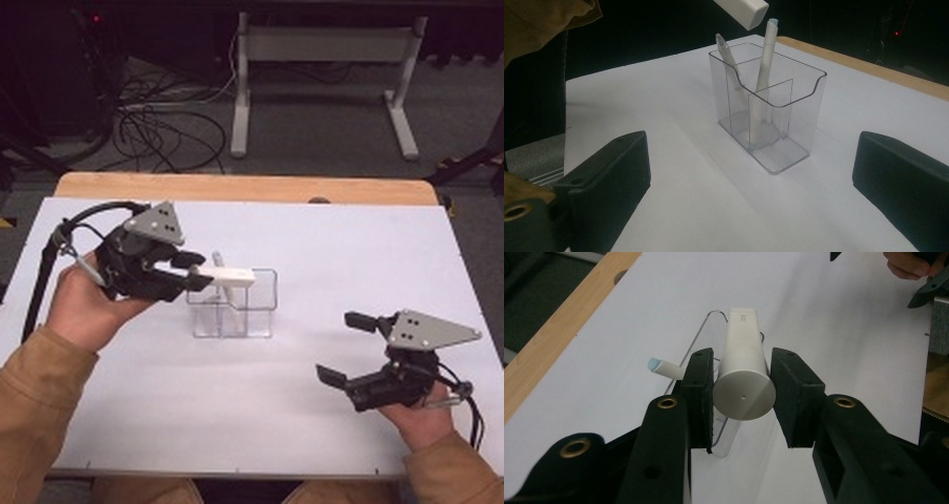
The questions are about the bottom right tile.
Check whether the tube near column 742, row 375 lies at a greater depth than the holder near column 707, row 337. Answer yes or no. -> No.
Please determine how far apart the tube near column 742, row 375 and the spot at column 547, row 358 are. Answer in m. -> Best guess: 0.416 m.
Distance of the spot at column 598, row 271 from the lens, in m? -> It's 0.454 m away.
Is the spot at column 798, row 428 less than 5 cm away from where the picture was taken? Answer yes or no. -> No.
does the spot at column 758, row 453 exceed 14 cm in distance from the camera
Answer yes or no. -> Yes.
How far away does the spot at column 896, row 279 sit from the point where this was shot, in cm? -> Approximately 35.7 cm.
